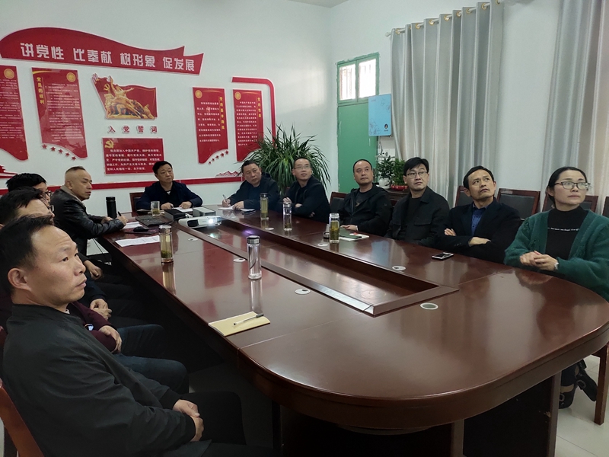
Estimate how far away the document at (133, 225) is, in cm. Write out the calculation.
Edge pixels: (123, 227), (142, 225)
Physical size: about 16.4 cm
Size in the image = sqrt((142 - 123)^2 + (227 - 225)^2) = 19 px
Focal length: about 400 px
Distance from the camera = focal length * physical size / size in the image = 400 * 16.4 / 19 = 345.3 cm
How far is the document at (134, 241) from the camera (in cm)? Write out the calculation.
Edge pixels: (117, 243), (159, 238)
Physical size: about 32.2 cm
Size in the image = sqrt((159 - 117)^2 + (243 - 238)^2) = 42 px
Distance from the camera = focal length * physical size / size in the image = 400 * 32.2 / 42 = 306.7 cm
